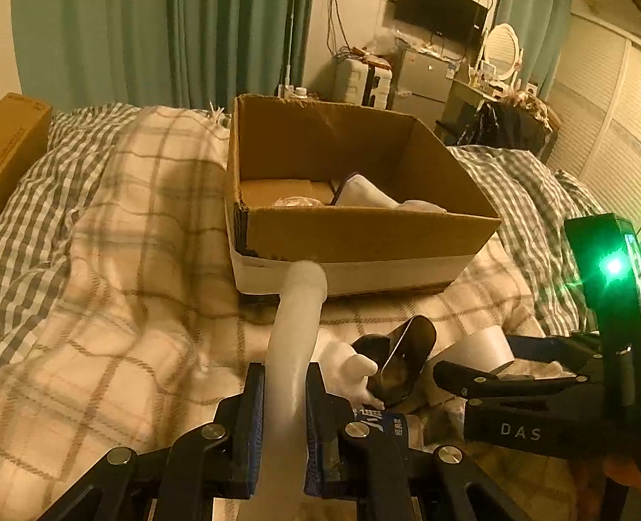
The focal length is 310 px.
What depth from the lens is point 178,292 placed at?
223 millimetres

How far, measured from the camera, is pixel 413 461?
0.219 feet

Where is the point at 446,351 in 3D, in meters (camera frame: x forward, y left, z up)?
(0.192, -0.088, -0.060)

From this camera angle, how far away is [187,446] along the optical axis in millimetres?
62

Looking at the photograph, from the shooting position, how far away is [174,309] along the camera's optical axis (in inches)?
8.45

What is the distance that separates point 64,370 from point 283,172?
1.003 ft

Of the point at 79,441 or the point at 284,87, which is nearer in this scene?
the point at 79,441

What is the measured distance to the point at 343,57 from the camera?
172.3 centimetres

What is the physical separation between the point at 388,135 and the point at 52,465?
1.399 feet

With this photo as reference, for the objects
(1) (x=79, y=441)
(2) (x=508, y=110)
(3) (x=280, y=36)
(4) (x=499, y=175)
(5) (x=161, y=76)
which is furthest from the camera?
(3) (x=280, y=36)

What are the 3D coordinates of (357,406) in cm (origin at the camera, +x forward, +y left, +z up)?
(17.7, -2.5, -9.1)

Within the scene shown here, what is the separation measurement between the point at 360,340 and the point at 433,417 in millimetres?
87

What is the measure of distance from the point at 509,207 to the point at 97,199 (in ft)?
1.747

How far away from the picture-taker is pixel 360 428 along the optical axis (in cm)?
7.6

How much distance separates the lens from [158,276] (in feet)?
0.717

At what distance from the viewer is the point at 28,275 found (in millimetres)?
162

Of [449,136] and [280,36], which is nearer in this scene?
[449,136]

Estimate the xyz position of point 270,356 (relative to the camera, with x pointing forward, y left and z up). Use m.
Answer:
(0.114, 0.019, -0.037)

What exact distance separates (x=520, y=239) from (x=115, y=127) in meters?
0.578

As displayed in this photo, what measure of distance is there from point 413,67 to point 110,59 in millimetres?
1653

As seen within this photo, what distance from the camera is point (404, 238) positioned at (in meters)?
0.210

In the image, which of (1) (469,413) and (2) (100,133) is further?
(2) (100,133)

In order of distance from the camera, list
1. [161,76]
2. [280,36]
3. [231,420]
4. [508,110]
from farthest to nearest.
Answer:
[280,36]
[161,76]
[508,110]
[231,420]
